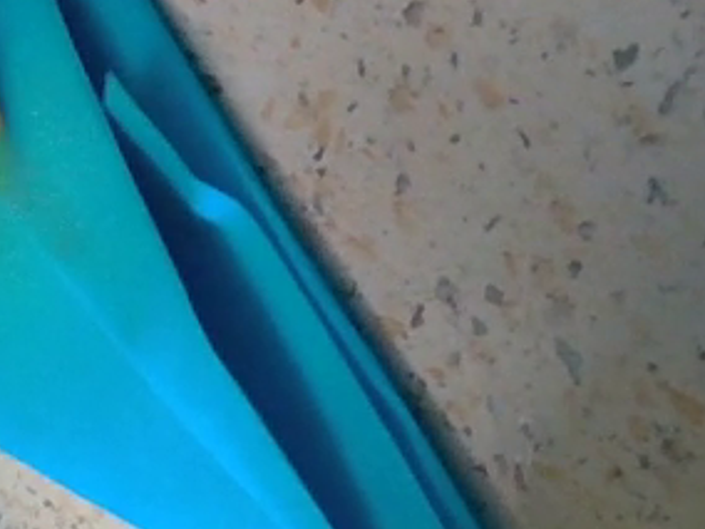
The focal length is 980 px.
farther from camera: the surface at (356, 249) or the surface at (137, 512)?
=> The surface at (137, 512).
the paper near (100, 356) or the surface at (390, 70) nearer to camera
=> The surface at (390, 70).
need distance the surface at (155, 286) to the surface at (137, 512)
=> About 3.9 centimetres.
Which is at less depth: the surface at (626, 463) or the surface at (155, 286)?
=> The surface at (626, 463).
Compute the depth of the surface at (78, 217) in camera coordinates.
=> About 14.1 centimetres.
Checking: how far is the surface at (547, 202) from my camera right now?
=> About 8.8 centimetres.
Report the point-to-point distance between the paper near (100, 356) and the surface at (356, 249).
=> About 5.6 centimetres.
